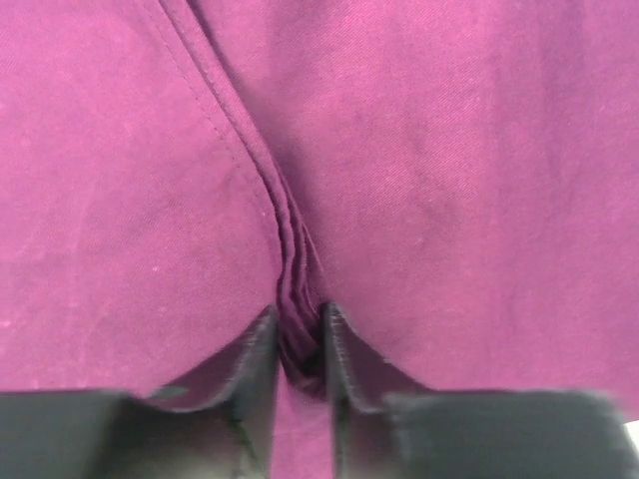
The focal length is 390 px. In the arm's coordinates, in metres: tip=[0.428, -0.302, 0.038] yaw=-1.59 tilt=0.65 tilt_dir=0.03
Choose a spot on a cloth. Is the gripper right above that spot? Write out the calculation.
Cloth: pixel (290, 239)
Spot straight below the gripper: (304, 306)
Gap right in the image ~ -0.005 m
Gap up in the image ~ 0.026 m
Image right, in the arm's axes = (cos(yaw), sin(yaw)) = (cos(-1.59), sin(-1.59)) = (-0.019, -1.000)
Image up, in the arm's axes = (-sin(yaw), cos(yaw)) = (1.000, -0.019)
Move = gap right * image right + gap up * image up = -0.005 * (-0.019, -1.000) + 0.026 * (1.000, -0.019) = (0.026, 0.005) m
Target = tip + move = (0.428, -0.302) + (0.026, 0.005) = (0.454, -0.297) m
Distance to move = sqrt(0.026**2 + 0.005**2) = 0.026 m
Lined up (within 0.02 m)? 0.026 >= 0.02, so no
